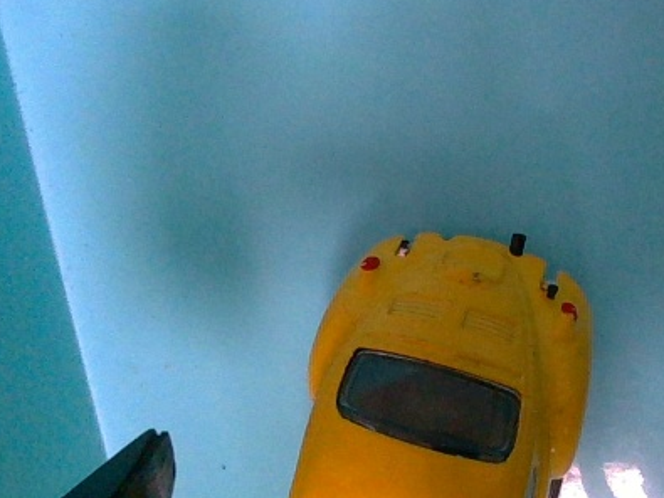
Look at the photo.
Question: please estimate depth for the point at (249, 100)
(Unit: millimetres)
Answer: Approximately 140 mm

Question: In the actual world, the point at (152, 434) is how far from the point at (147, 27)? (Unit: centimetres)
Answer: Approximately 9.2 cm

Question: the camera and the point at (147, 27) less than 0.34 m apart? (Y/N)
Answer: Y

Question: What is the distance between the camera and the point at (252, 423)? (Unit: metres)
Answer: Approximately 0.151 m

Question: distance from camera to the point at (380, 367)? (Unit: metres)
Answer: Approximately 0.092 m

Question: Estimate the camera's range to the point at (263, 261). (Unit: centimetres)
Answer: Approximately 14.4 cm

